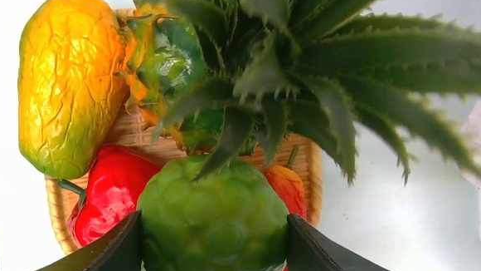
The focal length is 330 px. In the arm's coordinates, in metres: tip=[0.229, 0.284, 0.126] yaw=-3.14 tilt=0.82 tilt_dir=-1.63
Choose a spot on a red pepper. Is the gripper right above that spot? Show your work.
Red pepper: pixel (107, 194)
Going straight down, the gripper lands at: (216, 220)
Offset right in the image ≈ -0.061 m
Offset up in the image ≈ 0.008 m
Image right, in the arm's axes = (cos(yaw), sin(yaw)) = (cos(-3.14), sin(-3.14)) = (-1.000, -0.002)
Image up, in the arm's axes = (-sin(yaw), cos(yaw)) = (0.002, -1.000)
Move = offset right × image right + offset up × image up = -0.061 × (-1.000, -0.002) + 0.008 × (0.002, -1.000) = (0.061, -0.008) m
New position = tip + move = (0.229, 0.284) + (0.061, -0.008) = (0.290, 0.276) m
Distance to move = √(0.061² + (-0.008)²) = 0.062 m
Lined up (within 0.02 m)? 0.062 ≥ 0.02, so no
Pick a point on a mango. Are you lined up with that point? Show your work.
Mango: pixel (70, 77)
Going straight down, the gripper lands at: (216, 220)
Offset right in the image ≈ -0.081 m
Offset up in the image ≈ 0.075 m
Image right, in the arm's axes = (cos(yaw), sin(yaw)) = (cos(-3.14), sin(-3.14)) = (-1.000, -0.002)
Image up, in the arm's axes = (-sin(yaw), cos(yaw)) = (0.002, -1.000)
Move = offset right × image right + offset up × image up = -0.081 × (-1.000, -0.002) + 0.075 × (0.002, -1.000) = (0.081, -0.075) m
New position = tip + move = (0.229, 0.284) + (0.081, -0.075) = (0.310, 0.209) m
Distance to move = √(0.081² + (-0.075)²) = 0.110 m
Lined up (within 0.02 m)? 0.110 ≥ 0.02, so no
